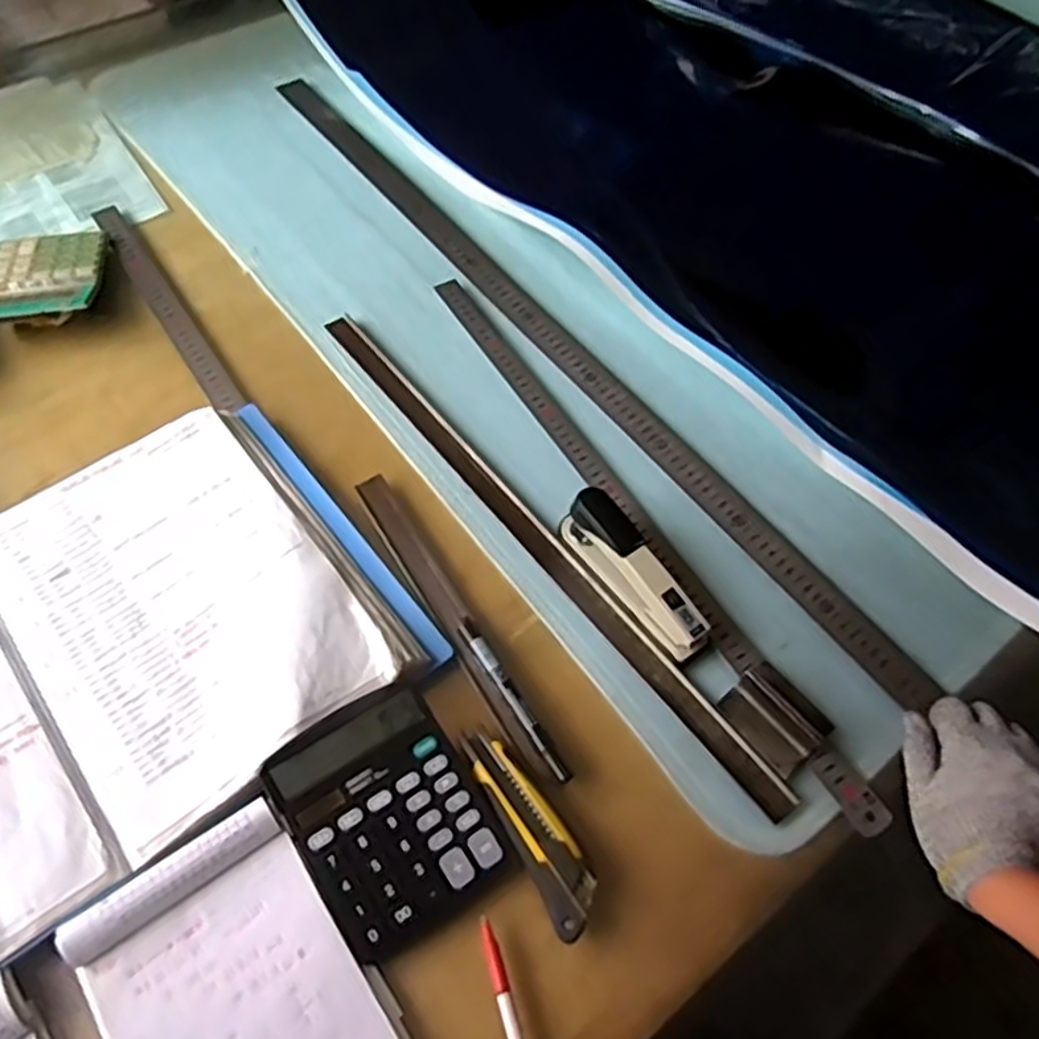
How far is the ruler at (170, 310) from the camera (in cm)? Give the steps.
Edges: (104, 208), (236, 412)
Actual size: about 24.0 cm
Size in pixels = sqrt((236 - 104)^2 + (412 - 208)^2) = 243 px
Focal length: about 810 px
Distance = focal length * actual size / size in pixels = 810 * 24.0 / 243 = 80.0 cm
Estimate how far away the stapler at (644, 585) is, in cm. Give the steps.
Edges: (573, 502), (704, 647)
Actual size: about 15.1 cm
Size in pixels = sqrt((704 - 573)^2 + (647 - 502)^2) = 195 px
Distance = focal length * actual size / size in pixels = 810 * 15.1 / 195 = 62.7 cm
